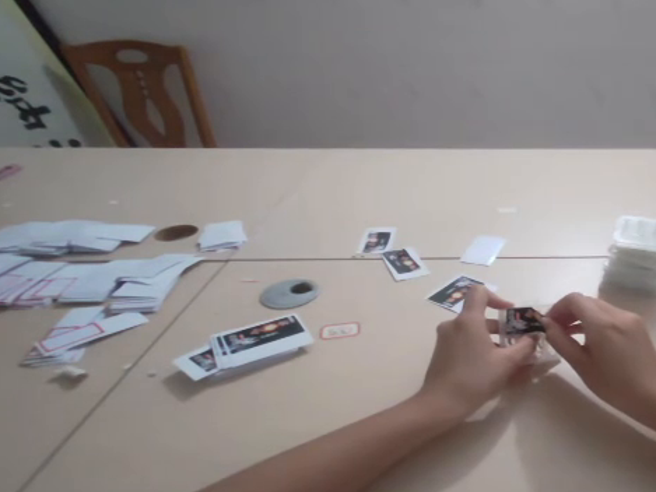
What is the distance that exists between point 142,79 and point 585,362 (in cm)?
224.0

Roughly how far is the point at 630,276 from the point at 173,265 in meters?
0.538

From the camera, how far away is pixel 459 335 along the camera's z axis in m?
0.323

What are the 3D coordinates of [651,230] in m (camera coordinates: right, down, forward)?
(0.321, -0.025, 0.378)

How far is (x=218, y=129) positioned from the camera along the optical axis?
2.158 meters

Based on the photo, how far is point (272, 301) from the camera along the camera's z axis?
0.542m

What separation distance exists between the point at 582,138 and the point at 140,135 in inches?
72.97

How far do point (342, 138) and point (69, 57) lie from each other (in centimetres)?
103.8

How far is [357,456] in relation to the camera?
27.1cm

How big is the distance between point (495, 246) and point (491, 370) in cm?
29.0

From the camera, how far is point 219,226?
0.730 meters

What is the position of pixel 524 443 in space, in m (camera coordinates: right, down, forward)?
(0.139, 0.197, 0.294)

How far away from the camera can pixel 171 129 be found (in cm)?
221.7

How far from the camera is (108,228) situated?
0.747 meters

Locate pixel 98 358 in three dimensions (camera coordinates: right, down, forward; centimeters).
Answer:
(-19.8, 14.2, 50.8)

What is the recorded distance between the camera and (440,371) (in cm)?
32.2

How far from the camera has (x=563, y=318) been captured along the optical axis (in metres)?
0.311
